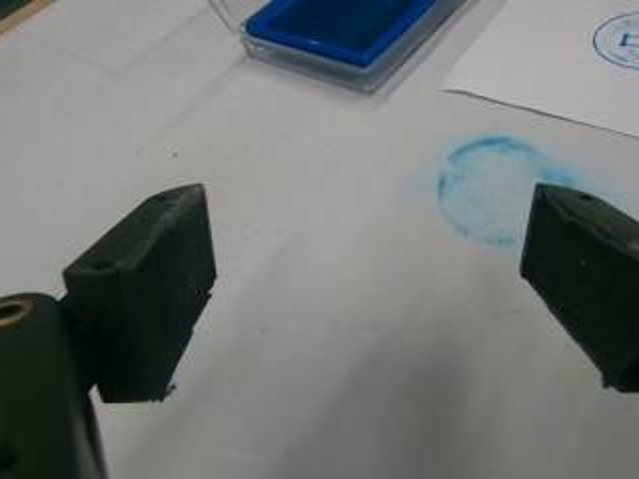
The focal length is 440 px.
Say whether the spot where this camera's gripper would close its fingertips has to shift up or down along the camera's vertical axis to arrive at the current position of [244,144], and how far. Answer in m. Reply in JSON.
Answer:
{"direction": "up", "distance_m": 0.039}

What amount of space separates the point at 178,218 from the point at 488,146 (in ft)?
0.400

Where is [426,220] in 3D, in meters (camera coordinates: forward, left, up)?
(0.150, -0.038, 0.007)

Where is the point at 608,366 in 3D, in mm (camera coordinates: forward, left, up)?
(76, -53, -24)

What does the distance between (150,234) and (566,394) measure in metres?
0.107

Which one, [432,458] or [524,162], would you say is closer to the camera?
[432,458]

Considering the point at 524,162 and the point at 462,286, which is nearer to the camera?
the point at 462,286

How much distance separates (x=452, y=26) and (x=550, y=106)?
0.244 ft

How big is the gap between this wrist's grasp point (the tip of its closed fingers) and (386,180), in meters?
0.063

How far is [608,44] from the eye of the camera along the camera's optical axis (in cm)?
17.6

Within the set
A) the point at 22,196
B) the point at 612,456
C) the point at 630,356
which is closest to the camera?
the point at 630,356

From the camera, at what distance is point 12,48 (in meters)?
0.331

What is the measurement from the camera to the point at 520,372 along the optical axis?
0.115 meters

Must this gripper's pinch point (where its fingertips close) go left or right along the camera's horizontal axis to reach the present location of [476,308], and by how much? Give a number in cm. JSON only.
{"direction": "right", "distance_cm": 3.6}

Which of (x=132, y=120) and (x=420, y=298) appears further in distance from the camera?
(x=132, y=120)

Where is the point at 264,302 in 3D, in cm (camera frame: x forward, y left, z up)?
(14.9, 1.8, -2.1)

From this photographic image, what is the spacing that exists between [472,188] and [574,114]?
52 mm

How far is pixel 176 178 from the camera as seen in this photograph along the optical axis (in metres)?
0.198

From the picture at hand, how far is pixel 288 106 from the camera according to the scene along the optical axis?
207 millimetres

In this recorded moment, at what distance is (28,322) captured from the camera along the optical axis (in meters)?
0.067

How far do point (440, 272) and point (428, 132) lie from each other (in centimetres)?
6.5

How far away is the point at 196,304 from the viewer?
0.319ft

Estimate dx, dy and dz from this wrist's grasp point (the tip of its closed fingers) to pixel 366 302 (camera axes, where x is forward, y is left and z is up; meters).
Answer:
(0.032, -0.003, -0.025)

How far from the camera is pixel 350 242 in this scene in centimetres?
15.4

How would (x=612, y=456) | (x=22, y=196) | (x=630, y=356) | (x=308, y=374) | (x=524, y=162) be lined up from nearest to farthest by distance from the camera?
(x=630, y=356) < (x=612, y=456) < (x=308, y=374) < (x=524, y=162) < (x=22, y=196)

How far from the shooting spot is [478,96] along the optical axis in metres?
0.179

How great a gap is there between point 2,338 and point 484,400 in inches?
4.17
